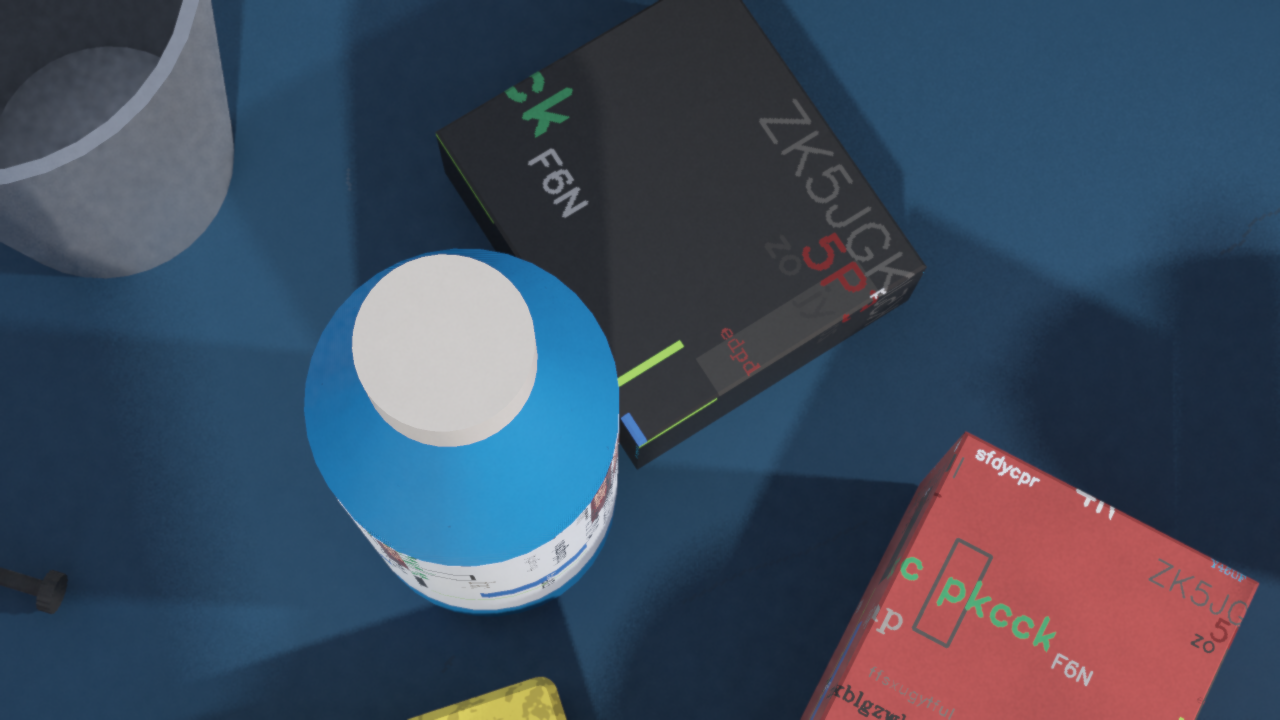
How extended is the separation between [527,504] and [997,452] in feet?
0.348

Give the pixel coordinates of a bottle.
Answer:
(469, 427)

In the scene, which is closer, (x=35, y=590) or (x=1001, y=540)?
(x=1001, y=540)

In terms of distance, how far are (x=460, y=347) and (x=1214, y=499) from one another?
0.221 m

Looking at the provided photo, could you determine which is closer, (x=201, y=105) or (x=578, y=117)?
(x=201, y=105)

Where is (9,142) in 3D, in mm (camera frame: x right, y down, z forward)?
(-152, -52, 489)

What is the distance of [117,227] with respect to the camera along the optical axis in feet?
1.436

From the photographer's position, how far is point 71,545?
1.545 ft

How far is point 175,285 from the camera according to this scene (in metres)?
0.486

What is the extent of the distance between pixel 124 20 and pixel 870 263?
0.608ft

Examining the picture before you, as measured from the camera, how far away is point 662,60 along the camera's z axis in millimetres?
469

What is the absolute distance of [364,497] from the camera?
366 millimetres

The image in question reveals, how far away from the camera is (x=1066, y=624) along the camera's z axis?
40.7 cm

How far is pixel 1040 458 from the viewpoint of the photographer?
480 mm

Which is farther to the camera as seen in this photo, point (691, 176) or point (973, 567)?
point (691, 176)

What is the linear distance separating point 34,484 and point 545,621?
124mm

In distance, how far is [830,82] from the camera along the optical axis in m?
0.501

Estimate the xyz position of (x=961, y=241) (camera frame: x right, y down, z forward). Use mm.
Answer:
(78, -29, 492)
